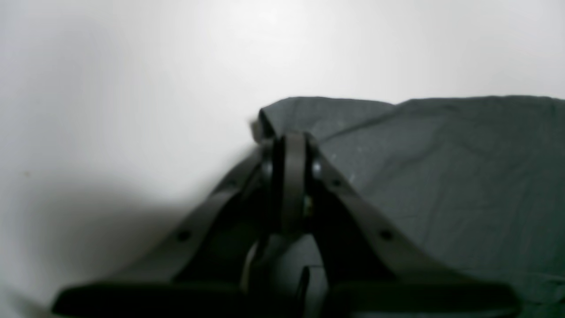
Query: What's the distance to point (73, 131) from the camera position? Round it.
Result: 11 centimetres
Query: Estimate the true distance between point (148, 66) and point (229, 52). Round it.
Result: 4 centimetres
Query: What's the distance to point (229, 52) from the camera position? Round it.
Result: 12 centimetres
Query: what depth is point (221, 96) at
Round it.
Result: 12 centimetres
Query: Compute the depth of point (148, 66) in camera coordinates. Round it.
Result: 11 centimetres
Query: depth of point (134, 92)
Round it.
Result: 11 centimetres
Query: How far do you reckon point (221, 96) is from point (134, 92)? Round it.
Result: 4 centimetres
Query: From where this photo was taken, how far away is point (129, 194)? Round it.
Result: 12 centimetres
